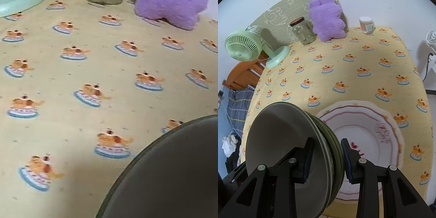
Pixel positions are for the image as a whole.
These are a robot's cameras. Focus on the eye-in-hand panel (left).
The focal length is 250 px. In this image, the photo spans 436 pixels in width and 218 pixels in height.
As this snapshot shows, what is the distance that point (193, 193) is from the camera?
92 millimetres

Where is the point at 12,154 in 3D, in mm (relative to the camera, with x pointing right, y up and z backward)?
(-101, -41, -244)

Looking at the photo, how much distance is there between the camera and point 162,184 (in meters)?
0.080

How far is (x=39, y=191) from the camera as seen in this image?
0.221 m

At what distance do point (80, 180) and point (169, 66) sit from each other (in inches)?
8.69

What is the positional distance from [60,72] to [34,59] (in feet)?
0.163

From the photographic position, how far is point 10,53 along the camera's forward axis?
35.0cm

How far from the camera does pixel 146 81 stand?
0.335 metres

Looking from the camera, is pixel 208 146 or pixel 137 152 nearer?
pixel 208 146

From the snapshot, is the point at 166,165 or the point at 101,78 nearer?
the point at 166,165

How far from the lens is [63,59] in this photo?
34.6 cm

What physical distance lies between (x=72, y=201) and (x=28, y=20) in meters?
0.334

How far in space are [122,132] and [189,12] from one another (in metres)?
0.283

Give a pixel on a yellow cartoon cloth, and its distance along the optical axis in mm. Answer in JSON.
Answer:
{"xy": [30, 97], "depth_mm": 294}

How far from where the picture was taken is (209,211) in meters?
0.097

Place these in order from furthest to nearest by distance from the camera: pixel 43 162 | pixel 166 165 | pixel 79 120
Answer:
pixel 79 120 > pixel 43 162 > pixel 166 165

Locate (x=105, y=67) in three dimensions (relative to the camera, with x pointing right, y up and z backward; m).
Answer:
(-0.007, 0.058, -0.343)

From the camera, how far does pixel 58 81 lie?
0.316 metres
